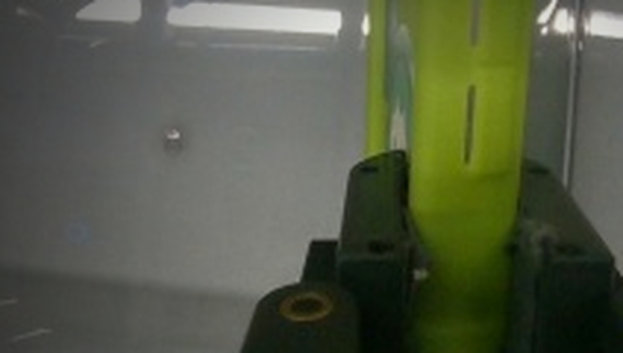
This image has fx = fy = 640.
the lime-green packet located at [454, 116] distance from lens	8 cm.
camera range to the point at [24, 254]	20 cm.
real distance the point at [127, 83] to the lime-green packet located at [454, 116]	14 cm.
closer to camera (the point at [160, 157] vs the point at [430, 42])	The point at [430, 42].
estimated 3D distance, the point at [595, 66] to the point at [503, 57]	10 cm.
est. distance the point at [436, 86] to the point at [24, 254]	16 cm.
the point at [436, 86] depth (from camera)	8 cm.
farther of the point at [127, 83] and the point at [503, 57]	The point at [127, 83].
